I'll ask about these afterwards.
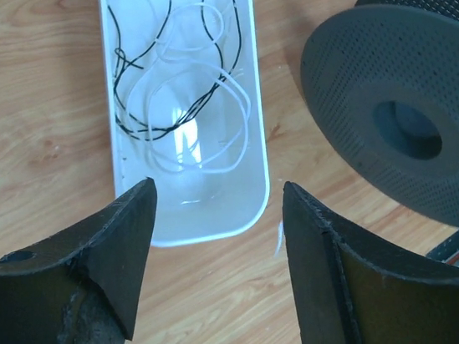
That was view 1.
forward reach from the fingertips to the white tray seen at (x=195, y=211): 0.064 m
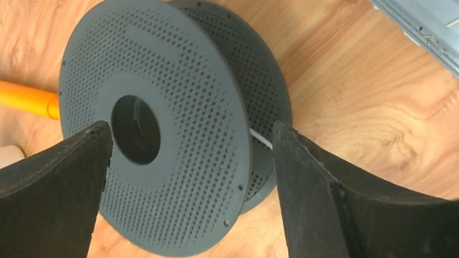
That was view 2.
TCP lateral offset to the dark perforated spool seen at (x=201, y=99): Right 0.006 m
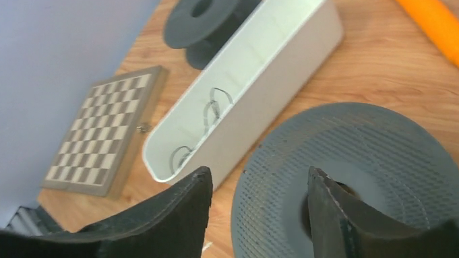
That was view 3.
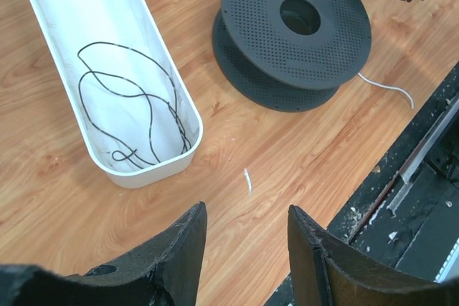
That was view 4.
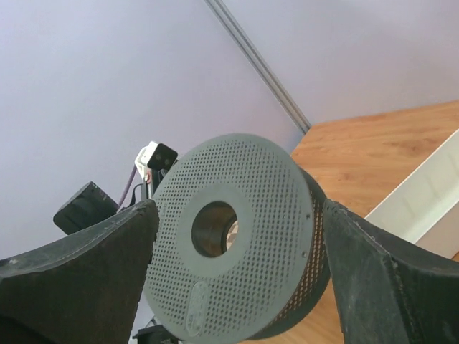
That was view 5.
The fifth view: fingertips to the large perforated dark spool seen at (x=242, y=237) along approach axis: 0.047 m
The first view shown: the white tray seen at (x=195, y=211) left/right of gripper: Left
